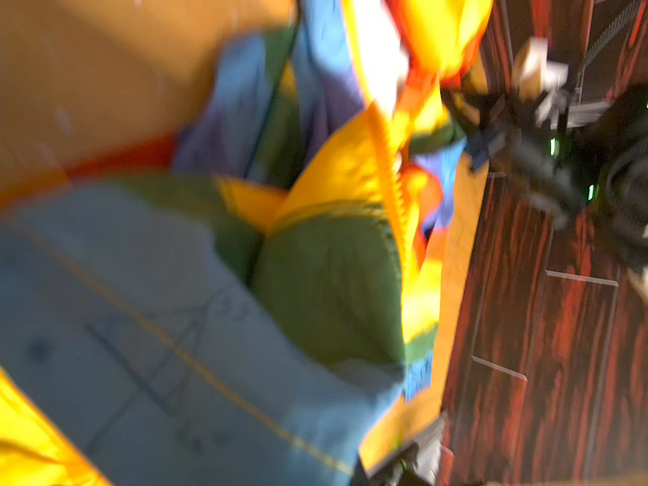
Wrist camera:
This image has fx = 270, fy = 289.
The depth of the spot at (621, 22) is forty-seven centimetres.
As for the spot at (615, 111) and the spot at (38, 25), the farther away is the spot at (615, 111).
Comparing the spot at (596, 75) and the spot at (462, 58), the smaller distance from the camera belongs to the spot at (462, 58).
